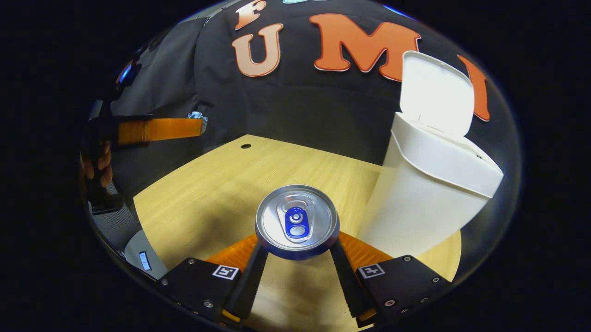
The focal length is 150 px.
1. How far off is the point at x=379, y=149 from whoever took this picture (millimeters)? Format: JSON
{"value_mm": 455}
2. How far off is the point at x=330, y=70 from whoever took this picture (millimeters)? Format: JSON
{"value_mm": 356}
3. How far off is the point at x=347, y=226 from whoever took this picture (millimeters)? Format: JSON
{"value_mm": 303}
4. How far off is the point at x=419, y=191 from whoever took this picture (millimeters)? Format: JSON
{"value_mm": 121}
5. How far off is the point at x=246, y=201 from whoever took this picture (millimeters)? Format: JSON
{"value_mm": 372}
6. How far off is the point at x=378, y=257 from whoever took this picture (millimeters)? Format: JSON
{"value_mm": 75}
